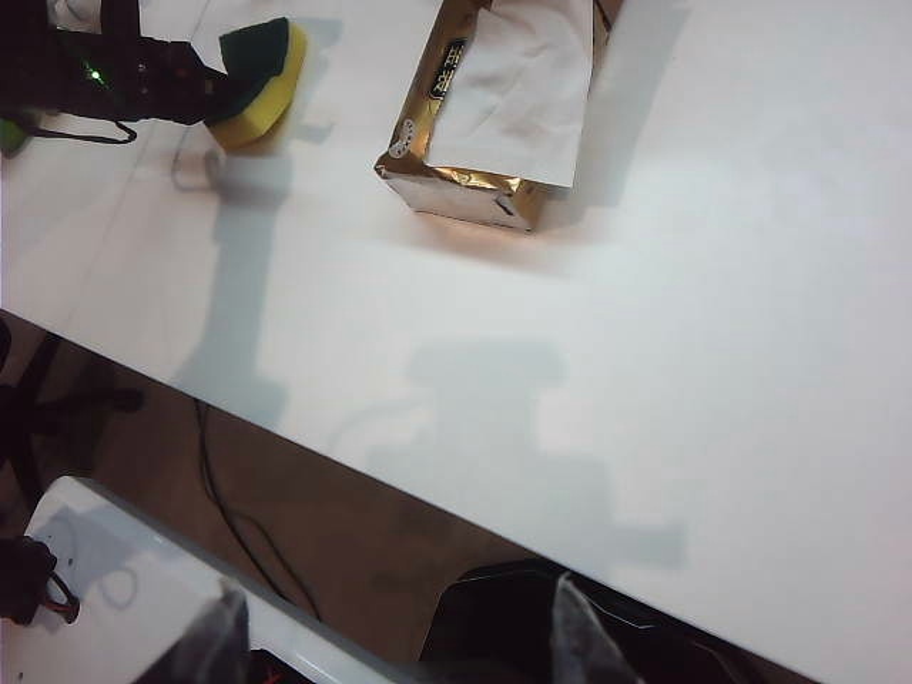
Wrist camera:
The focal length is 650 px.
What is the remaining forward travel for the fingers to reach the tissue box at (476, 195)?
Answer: Roughly 11.9 inches ahead of the tips.
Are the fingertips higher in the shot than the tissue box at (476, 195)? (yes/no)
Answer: No.
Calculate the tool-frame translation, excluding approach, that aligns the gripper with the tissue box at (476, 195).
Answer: You'd move 0.4 inches to the right and 1.7 inches down.
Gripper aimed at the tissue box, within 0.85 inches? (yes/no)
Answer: no
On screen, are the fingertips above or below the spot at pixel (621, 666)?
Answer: In the picture, the fingertips are above the spot at pixel (621, 666).
